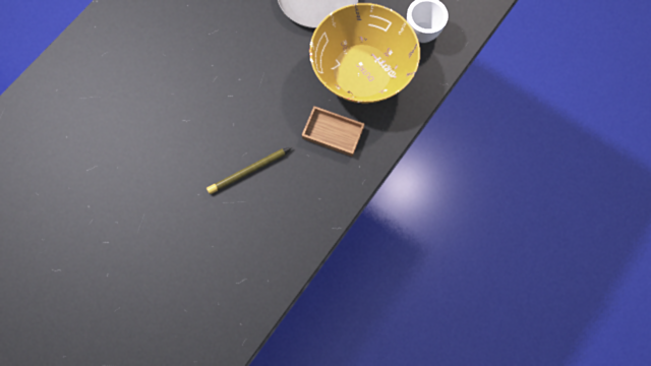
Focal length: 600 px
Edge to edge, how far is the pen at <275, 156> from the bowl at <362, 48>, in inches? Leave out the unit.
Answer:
4.0
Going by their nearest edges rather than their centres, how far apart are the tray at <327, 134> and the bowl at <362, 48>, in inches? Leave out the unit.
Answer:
1.1
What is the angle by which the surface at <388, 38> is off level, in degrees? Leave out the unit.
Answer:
56
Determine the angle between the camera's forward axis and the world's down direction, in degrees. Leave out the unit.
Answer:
17
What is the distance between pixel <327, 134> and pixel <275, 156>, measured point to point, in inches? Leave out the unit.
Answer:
3.4
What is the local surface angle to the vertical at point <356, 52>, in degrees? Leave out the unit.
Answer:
90
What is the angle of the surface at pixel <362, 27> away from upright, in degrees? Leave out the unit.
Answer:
33
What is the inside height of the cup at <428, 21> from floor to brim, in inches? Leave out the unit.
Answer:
1.8
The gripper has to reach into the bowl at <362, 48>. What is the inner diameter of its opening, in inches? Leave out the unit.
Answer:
6.2
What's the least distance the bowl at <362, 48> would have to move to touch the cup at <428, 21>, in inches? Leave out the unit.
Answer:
0.5
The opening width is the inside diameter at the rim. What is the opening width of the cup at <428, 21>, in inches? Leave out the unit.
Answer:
2.0
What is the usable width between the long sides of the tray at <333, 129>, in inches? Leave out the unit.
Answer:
1.8
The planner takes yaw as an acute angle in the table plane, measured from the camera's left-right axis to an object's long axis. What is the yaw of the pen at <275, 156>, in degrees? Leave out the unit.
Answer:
29
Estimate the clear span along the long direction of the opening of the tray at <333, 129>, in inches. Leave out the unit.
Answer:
3.0
